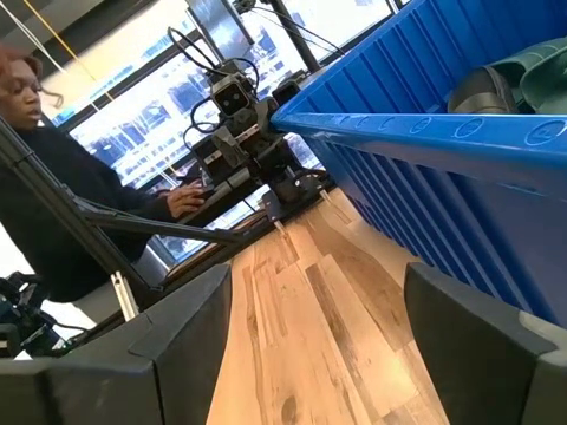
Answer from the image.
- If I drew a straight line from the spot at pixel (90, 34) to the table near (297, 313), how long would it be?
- approx. 389.4 cm
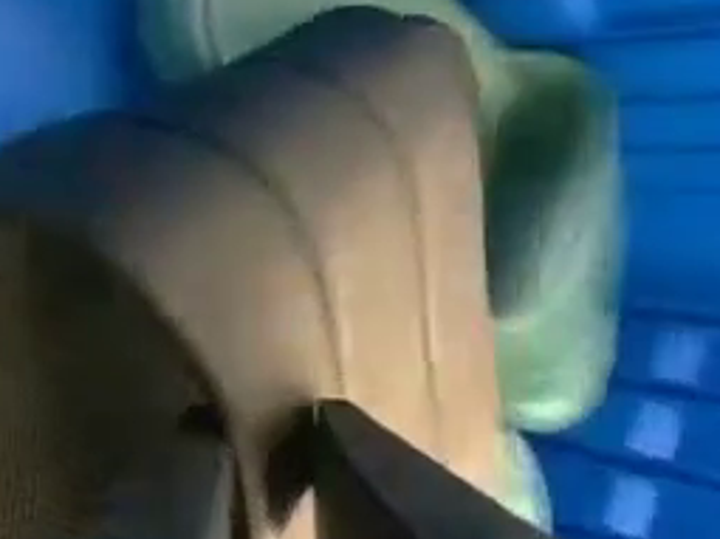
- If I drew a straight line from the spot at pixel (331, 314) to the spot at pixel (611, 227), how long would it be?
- approx. 23.8 cm
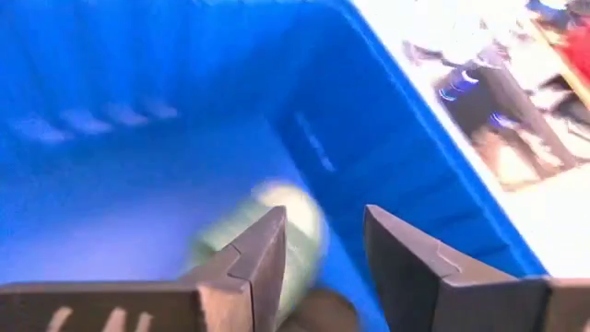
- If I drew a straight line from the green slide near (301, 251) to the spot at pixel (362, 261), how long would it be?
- approx. 10.8 cm
